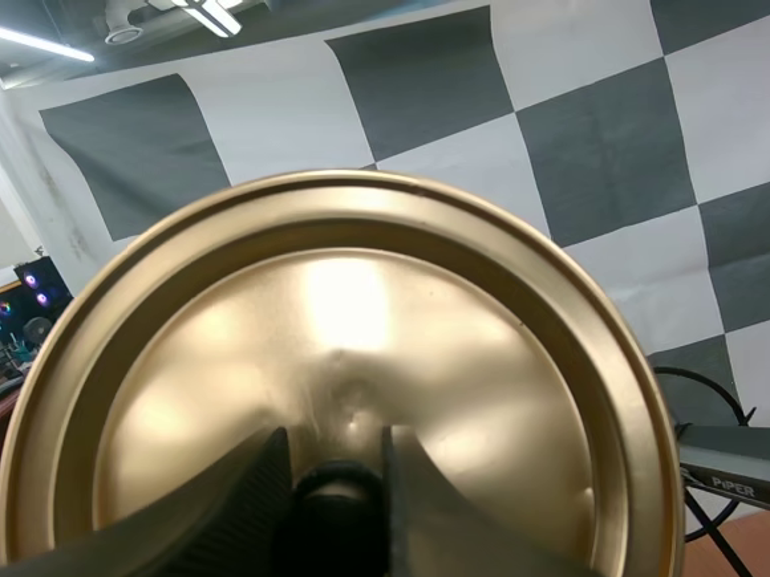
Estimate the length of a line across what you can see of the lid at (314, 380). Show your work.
True size ≈ 17.3 cm
Edges: (42, 350), (666, 419)
Size in the image = sqrt((666 - 42)^2 + (419 - 350)^2) = 628 px
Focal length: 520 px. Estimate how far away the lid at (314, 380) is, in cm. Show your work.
Depth = focal length * true size / size in the image = 520 * 17.3 / 628 = 14.3 cm
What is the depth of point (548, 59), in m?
0.53
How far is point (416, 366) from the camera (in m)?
0.15
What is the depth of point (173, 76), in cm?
53.8
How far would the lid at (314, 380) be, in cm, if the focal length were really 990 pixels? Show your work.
Depth = focal length * true size / size in the image = 990 * 17.3 / 628 = 27.3 cm
